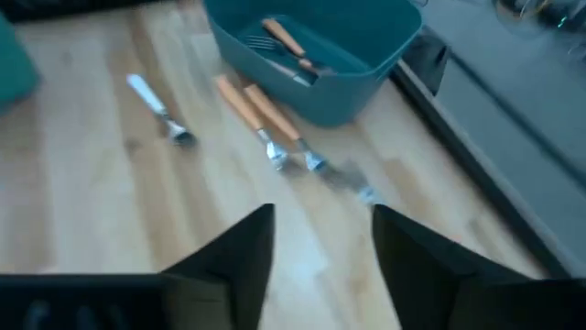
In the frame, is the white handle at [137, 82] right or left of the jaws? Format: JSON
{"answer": "left"}
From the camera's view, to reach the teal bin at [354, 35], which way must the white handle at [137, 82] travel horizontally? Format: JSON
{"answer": "right"}
